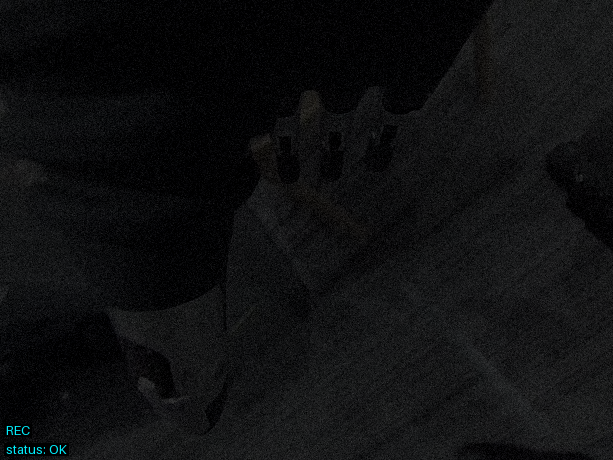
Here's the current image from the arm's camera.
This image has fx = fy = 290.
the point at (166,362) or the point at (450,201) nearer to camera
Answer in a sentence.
Of the point at (166,362) and the point at (450,201), the shallower in depth is the point at (166,362).
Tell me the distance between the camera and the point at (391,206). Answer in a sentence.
The range from the camera to the point at (391,206) is 61.1 cm.
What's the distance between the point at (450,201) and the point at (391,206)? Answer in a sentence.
The vector from the point at (450,201) to the point at (391,206) has a length of 11.1 cm.
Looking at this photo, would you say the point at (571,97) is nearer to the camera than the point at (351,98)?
No
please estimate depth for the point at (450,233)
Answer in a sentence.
By my estimate, the point at (450,233) is 55.1 cm from the camera.
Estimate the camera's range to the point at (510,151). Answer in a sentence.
The point at (510,151) is at a depth of 52.4 cm.
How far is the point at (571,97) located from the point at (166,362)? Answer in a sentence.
The Euclidean distance from the point at (571,97) to the point at (166,362) measures 71.0 cm.
